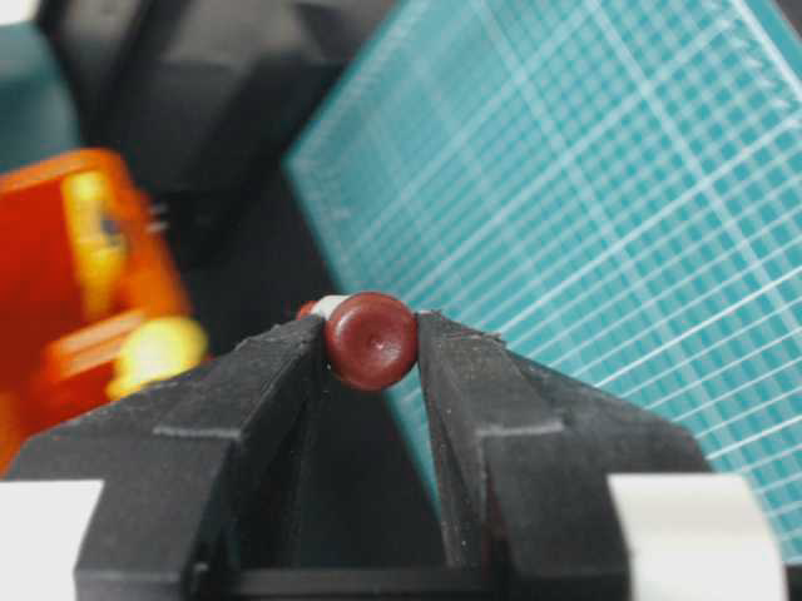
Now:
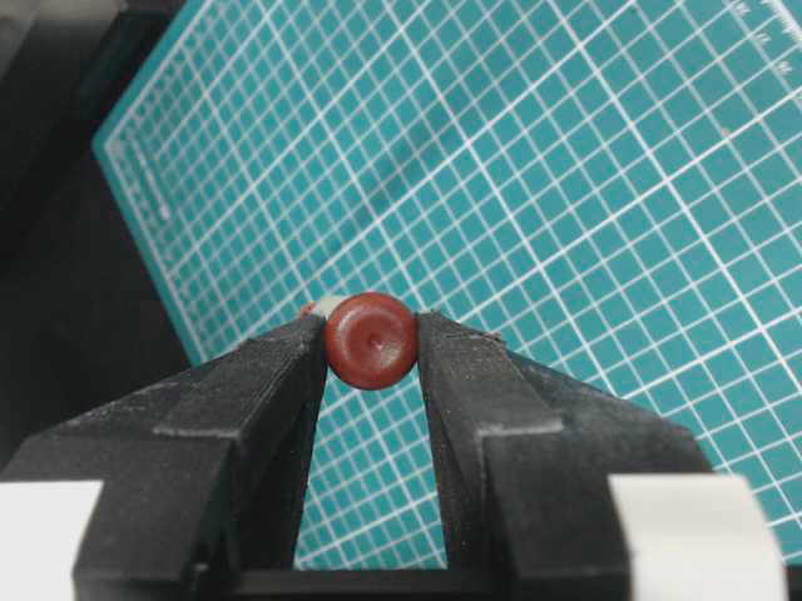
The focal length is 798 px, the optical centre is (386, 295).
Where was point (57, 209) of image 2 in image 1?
[253, 212]
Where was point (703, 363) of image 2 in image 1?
[732, 311]
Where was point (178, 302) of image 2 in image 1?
[350, 280]
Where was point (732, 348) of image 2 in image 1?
[751, 300]
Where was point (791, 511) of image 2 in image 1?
[794, 414]
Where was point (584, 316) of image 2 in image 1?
[649, 280]
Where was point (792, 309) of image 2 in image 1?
[790, 271]
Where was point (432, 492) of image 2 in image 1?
hidden
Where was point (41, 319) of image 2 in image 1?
[241, 298]
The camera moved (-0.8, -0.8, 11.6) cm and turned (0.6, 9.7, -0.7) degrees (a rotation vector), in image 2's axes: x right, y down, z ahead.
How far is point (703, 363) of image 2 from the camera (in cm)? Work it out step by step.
Match in image 1: (732, 311)
Lens distortion: small
Without the rotation = (732, 311) rotated by (-0.6, -9.7, 0.7) degrees = (581, 321)
Disparity in x = 581 - 703 = -122 px
Pixels from centre = 581 - 386 = 195 px
Depth = (focal length * move right - pixels from centre * move ahead) / disparity = (798 * (-0.8) - 195 * 11.6) / (-122) = (-638.4 - 2262) / (-122) = -2900.4 / (-122) = 23.8 cm
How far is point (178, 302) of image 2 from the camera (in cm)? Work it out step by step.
Match in image 1: (350, 280)
Lens distortion: small
Without the rotation = (350, 280) rotated by (-0.6, -9.7, 0.7) degrees = (212, 287)
Disparity in x = 212 - 178 = 34 px
Pixels from centre = 212 - 386 = -174 px
Depth = (focal length * move right - pixels from centre * move ahead) / disparity = (798 * (-0.8) - (-174) * 11.6) / 34 = (-638.4 - (-2018.4)) / 34 = 1380 / 34 = 40.6 cm
